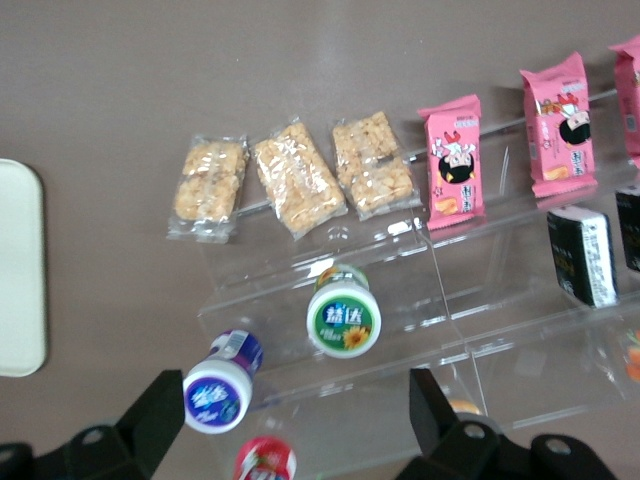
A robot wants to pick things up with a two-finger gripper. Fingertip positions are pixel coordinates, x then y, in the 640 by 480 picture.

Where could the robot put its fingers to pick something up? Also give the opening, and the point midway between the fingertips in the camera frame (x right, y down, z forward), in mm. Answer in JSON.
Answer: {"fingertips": [[297, 313], [389, 309]], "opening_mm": 75, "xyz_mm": [15, 58, 314]}

